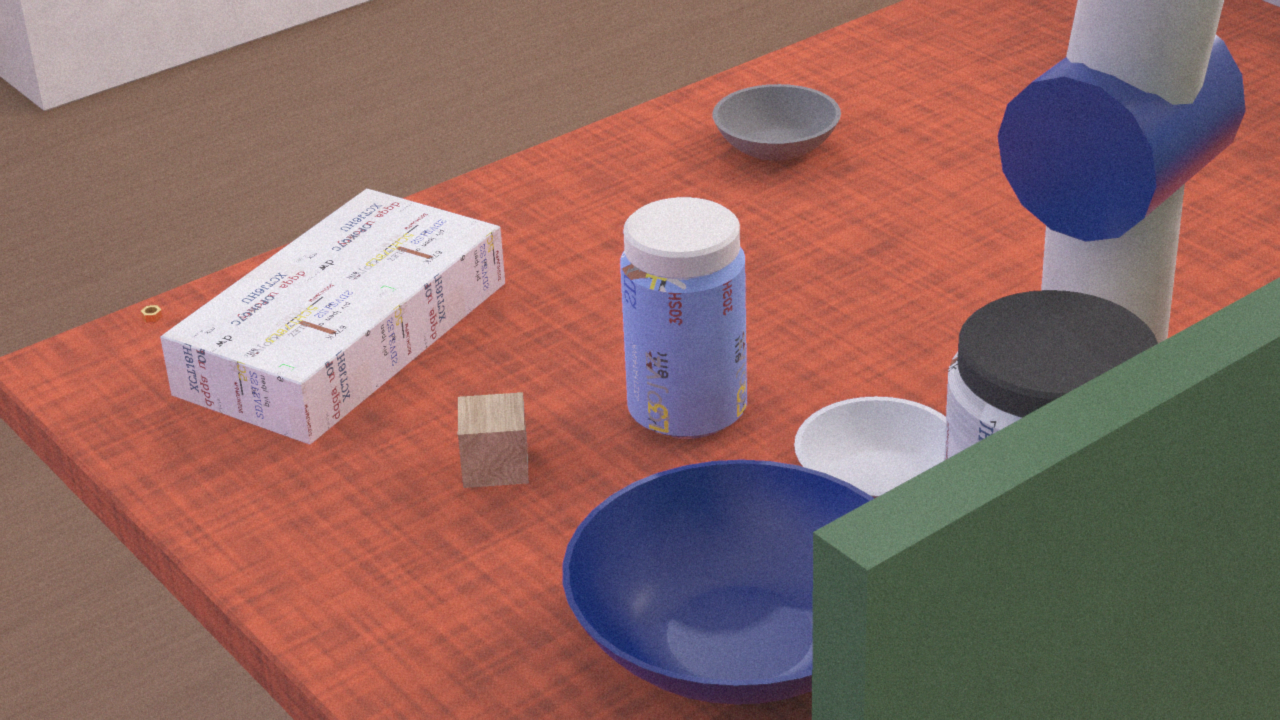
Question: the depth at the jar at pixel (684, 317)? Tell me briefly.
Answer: The depth is 1040 mm.

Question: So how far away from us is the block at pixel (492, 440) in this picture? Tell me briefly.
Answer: Looks like 1046 mm.

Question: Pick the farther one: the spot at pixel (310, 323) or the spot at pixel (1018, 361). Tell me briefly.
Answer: I think the spot at pixel (310, 323).

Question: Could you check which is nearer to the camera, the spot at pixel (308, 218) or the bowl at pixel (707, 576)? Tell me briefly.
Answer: I'd say the bowl at pixel (707, 576).

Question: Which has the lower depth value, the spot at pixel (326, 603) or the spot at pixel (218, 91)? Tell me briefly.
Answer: Pretty sure it's the spot at pixel (326, 603).

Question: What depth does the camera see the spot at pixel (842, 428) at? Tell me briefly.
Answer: It's about 1071 mm away.

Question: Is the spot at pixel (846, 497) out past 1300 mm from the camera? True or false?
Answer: False.

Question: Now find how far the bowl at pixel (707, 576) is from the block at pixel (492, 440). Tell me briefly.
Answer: 130 mm or so.

